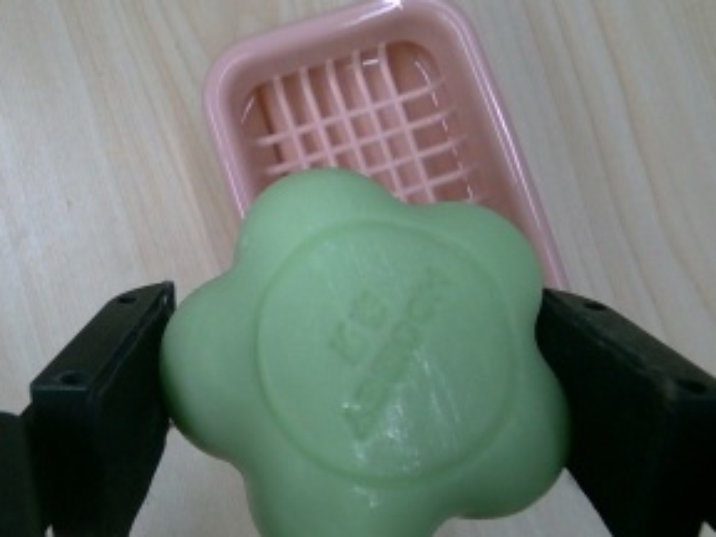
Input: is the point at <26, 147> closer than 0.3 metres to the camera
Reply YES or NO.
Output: YES
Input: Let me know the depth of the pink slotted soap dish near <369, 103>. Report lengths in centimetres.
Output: 16.6 centimetres
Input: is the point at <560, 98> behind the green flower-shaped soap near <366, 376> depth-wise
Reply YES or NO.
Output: YES
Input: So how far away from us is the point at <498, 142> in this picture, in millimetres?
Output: 161 millimetres
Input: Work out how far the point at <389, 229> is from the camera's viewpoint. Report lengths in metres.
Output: 0.078 metres
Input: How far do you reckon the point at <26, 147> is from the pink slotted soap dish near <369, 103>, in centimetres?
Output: 11.8 centimetres
